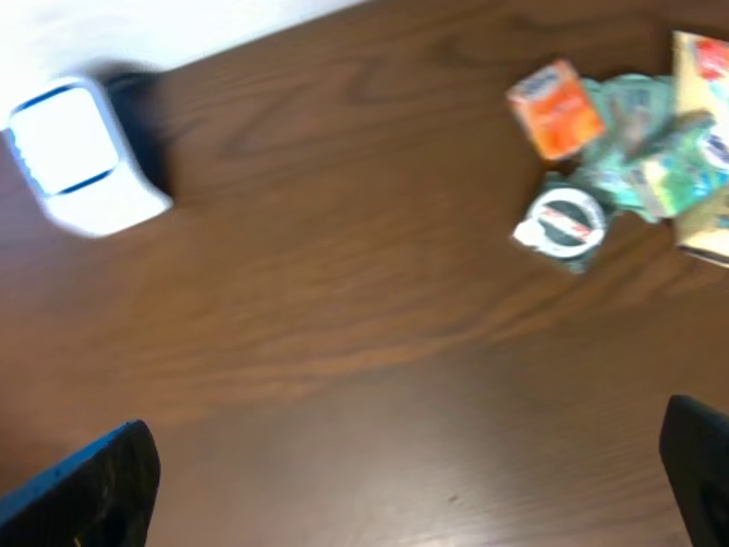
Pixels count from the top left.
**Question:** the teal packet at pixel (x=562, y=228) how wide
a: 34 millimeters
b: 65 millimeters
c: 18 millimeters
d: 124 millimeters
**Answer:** b

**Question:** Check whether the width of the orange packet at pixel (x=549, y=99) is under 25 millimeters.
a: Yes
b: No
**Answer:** b

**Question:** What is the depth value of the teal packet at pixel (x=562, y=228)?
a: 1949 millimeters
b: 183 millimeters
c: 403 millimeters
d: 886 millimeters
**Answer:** c

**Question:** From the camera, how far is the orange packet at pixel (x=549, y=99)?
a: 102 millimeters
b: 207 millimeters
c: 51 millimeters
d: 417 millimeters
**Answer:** d

